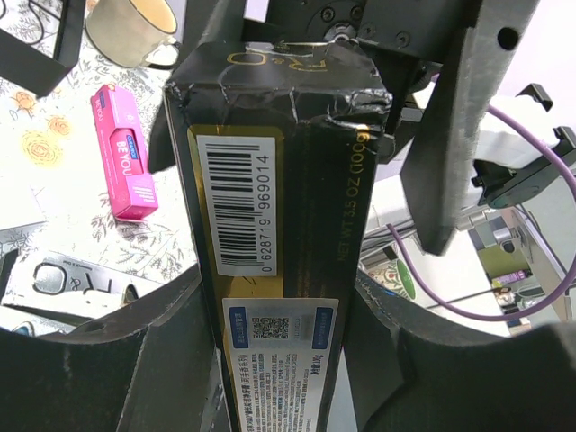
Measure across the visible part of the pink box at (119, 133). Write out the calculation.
Actual span ≈ 16.5 cm
Opposite edges: (110, 85), (137, 220)
Span in pixels = √((137 − 110)² + (220 − 85)²) = 138 px
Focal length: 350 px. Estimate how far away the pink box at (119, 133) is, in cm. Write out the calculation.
Distance from the camera = focal length × actual span / span in pixels = 350 × 16.5 / 138 = 41.8 cm
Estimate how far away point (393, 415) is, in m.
0.07
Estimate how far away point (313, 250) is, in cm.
9.3
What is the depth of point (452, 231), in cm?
9.9
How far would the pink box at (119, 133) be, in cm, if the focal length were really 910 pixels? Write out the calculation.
Distance from the camera = focal length × actual span / span in pixels = 910 × 16.5 / 138 = 108.8 cm
